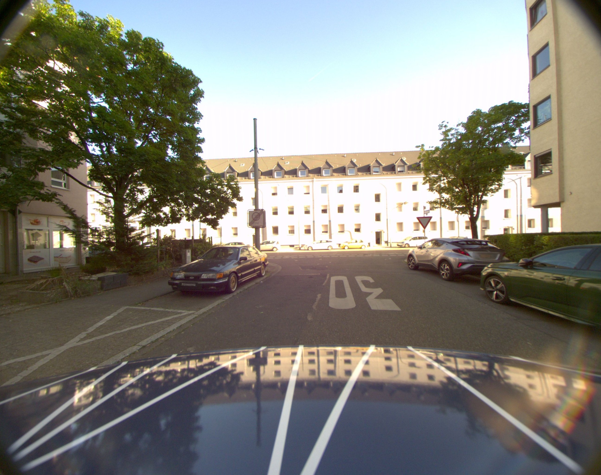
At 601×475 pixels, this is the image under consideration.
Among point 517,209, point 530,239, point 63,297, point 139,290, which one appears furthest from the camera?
point 517,209

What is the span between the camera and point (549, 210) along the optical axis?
1262 cm

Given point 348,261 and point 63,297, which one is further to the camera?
point 348,261

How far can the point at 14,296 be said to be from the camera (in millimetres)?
6013

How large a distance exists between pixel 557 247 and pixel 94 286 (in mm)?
15433

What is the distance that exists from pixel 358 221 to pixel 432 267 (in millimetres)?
24997

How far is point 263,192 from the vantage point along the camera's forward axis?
33.1 meters

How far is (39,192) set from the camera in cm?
572

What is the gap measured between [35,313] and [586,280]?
1077 centimetres

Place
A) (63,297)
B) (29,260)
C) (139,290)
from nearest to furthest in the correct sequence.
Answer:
(63,297), (139,290), (29,260)

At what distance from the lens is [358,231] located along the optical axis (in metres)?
33.1

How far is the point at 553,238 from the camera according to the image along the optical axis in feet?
28.1

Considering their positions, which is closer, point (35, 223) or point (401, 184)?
point (35, 223)

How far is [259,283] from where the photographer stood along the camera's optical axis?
8.42 metres

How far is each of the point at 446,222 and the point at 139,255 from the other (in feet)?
122

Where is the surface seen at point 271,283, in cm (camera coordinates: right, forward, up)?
(-121, 843, -173)

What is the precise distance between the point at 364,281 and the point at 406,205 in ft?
94.4

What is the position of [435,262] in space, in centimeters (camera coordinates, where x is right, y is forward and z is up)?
(510, 802, -86)

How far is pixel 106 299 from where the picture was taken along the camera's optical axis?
6.07m

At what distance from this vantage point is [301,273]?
33.9ft

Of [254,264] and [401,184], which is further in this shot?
[401,184]

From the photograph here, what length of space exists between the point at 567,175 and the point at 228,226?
33669 millimetres

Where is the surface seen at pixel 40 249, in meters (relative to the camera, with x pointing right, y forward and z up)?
(-16.48, 13.30, -0.60)
